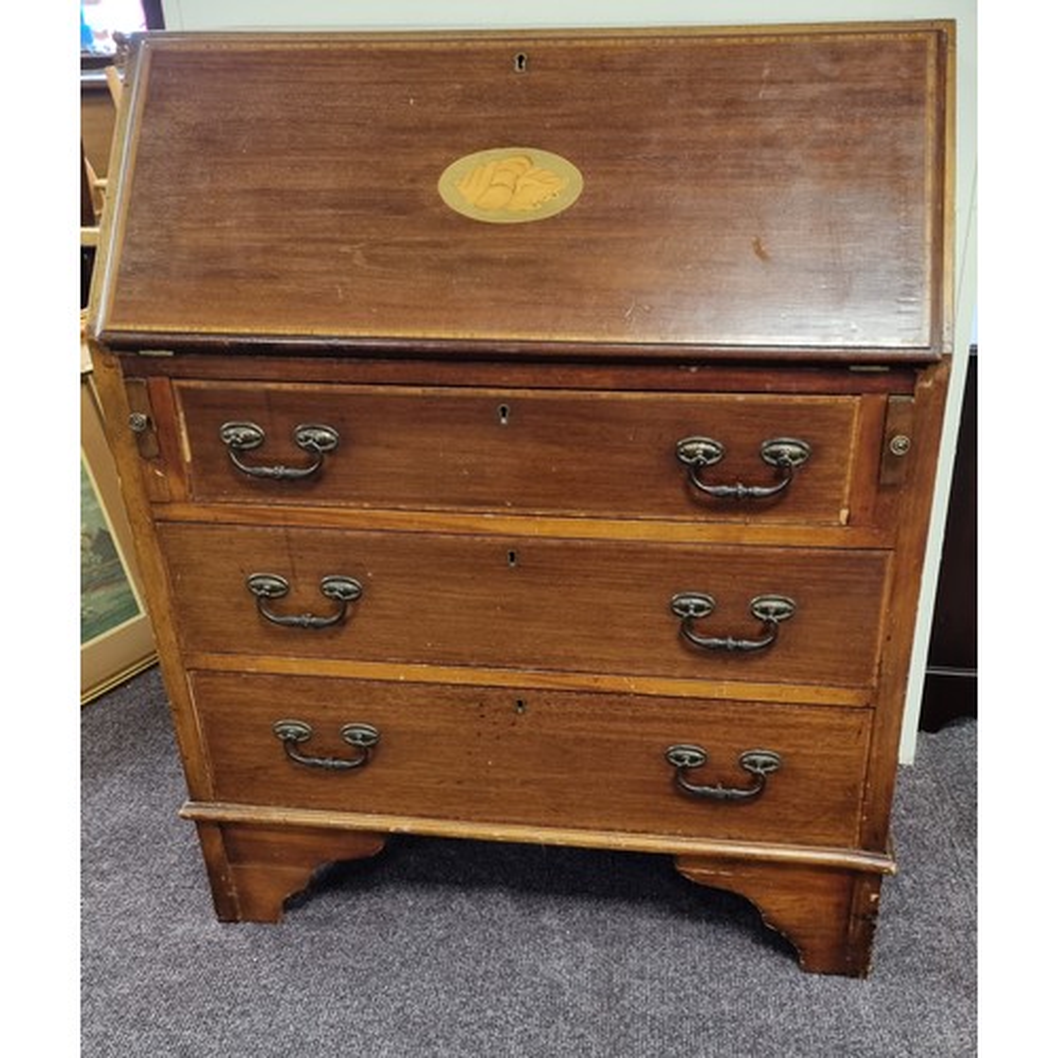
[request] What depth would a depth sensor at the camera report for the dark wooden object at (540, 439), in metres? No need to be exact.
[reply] That's 1.4 m.
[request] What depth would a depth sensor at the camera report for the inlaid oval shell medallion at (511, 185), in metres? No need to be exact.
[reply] That's 1.4 m.
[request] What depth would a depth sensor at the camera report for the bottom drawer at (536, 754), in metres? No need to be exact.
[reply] That's 1.6 m.
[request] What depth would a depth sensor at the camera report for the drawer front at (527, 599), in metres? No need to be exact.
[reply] That's 1.5 m.
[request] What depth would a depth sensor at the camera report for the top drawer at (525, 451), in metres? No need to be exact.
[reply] That's 1.4 m.
